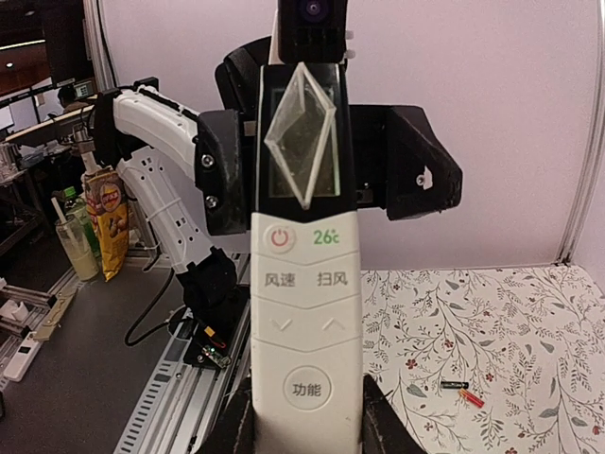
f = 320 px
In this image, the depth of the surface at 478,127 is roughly 0.523 metres.
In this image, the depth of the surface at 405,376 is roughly 0.422 metres.
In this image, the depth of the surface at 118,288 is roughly 0.656 metres.
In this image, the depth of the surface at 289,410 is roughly 0.076 metres.
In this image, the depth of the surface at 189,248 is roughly 0.452 metres.
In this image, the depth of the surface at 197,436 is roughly 0.361 metres.
